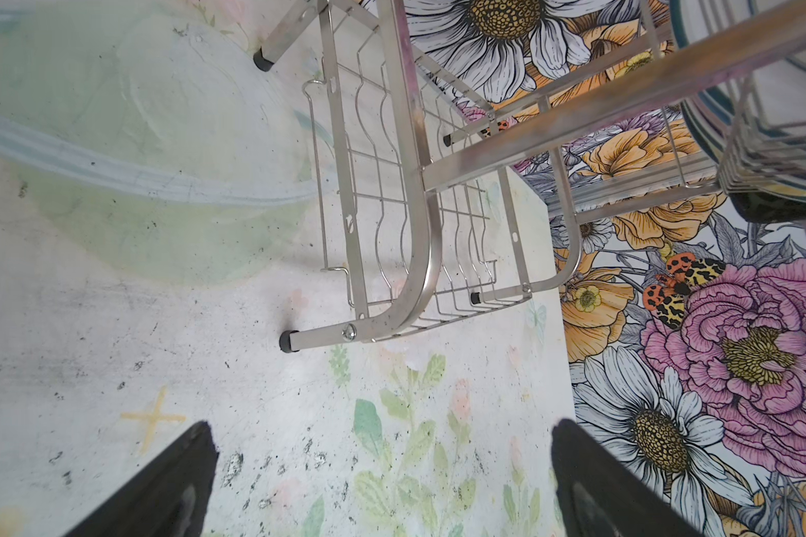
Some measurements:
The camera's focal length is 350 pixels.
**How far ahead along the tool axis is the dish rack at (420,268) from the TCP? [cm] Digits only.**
9.2

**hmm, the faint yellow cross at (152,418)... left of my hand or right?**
left

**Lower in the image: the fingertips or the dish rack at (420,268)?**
the fingertips

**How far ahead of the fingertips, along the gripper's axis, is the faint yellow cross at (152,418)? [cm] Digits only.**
7.2

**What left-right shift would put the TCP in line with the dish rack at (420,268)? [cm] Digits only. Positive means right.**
+1.7

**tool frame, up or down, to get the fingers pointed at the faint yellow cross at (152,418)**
down

